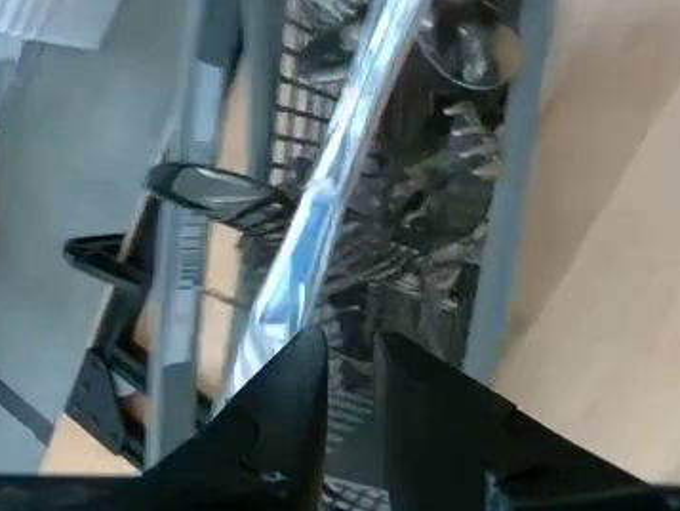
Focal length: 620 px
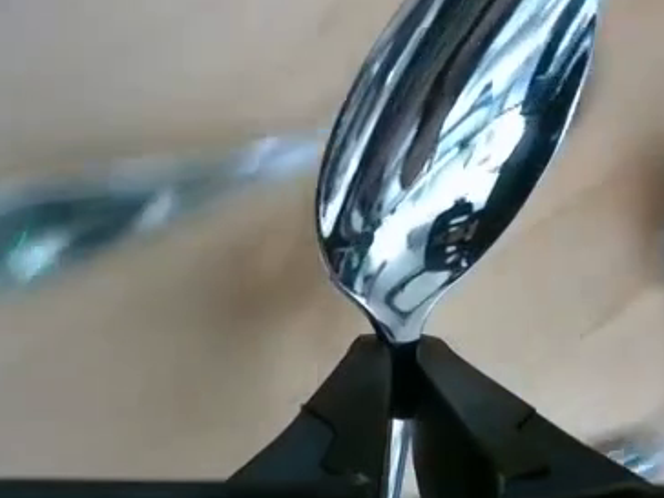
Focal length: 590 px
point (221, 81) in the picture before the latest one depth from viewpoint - 19.1 cm.
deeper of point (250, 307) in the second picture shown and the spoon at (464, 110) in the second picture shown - Point (250, 307) in the second picture shown.
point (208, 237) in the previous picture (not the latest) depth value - 19.9 cm.
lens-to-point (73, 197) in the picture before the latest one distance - 147.5 cm.
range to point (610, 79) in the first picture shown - 33.4 cm.
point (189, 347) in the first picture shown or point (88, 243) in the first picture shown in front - Point (189, 347) in the first picture shown.
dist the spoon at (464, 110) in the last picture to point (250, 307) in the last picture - 7.5 cm.
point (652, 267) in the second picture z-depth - 21.1 cm.
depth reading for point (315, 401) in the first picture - 8.0 cm.
